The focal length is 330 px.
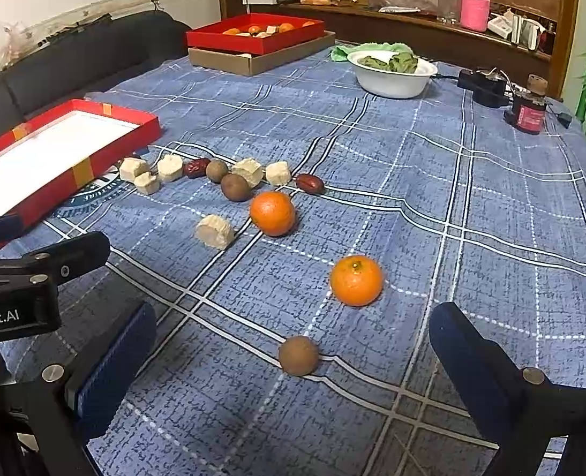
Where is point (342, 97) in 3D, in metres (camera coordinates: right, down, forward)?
(0.074, -0.208, 0.456)

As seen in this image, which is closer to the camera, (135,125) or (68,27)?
(135,125)

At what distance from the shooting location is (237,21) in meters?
0.713

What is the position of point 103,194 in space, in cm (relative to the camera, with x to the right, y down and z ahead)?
(-20.3, -4.4, 30.8)

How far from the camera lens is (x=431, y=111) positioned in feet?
1.396

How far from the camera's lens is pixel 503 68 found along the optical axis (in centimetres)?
64.5

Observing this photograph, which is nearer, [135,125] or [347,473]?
[347,473]

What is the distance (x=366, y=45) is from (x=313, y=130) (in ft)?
1.300

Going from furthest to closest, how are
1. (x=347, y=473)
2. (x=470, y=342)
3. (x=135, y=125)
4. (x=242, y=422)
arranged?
(x=135, y=125)
(x=242, y=422)
(x=347, y=473)
(x=470, y=342)

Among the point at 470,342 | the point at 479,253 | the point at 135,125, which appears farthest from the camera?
the point at 135,125

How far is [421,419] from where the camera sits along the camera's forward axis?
0.147m

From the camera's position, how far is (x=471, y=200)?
0.921ft

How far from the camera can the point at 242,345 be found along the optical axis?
0.186m

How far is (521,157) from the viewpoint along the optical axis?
1.111 ft

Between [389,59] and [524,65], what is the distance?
0.471 m

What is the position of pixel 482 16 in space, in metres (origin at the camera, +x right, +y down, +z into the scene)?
(0.508, -0.575, 0.615)

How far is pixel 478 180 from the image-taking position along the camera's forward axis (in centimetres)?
30.3

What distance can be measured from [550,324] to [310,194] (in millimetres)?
228

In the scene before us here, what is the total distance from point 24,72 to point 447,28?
59.38 inches

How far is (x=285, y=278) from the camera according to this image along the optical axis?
0.740ft

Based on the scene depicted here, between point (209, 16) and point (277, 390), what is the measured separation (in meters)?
1.907

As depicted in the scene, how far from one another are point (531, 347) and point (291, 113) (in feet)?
1.265
